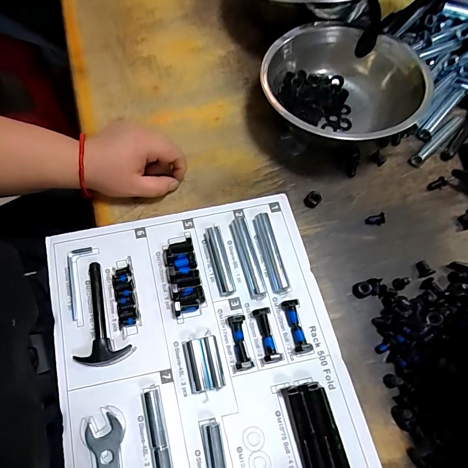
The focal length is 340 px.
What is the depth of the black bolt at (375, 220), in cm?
39.2
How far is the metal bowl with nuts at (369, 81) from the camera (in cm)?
41.2
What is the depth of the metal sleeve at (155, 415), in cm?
31.9
